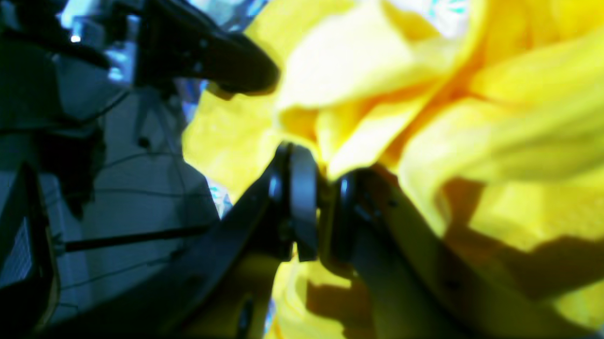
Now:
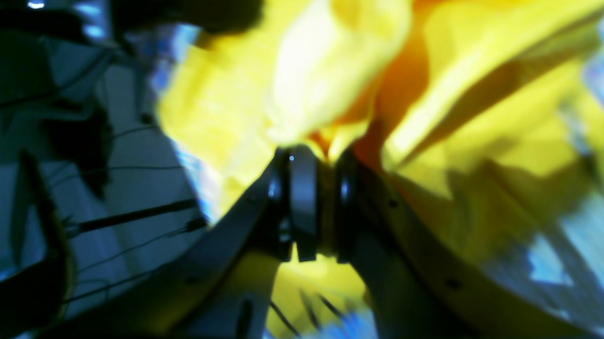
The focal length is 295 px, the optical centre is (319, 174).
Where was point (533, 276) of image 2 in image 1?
out of view
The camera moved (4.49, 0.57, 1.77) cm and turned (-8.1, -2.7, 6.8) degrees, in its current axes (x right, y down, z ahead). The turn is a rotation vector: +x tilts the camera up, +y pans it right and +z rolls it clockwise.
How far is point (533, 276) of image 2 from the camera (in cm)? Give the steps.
Same point in image 1: out of view, so can't triangulate
Depth ≈ 14.1 cm
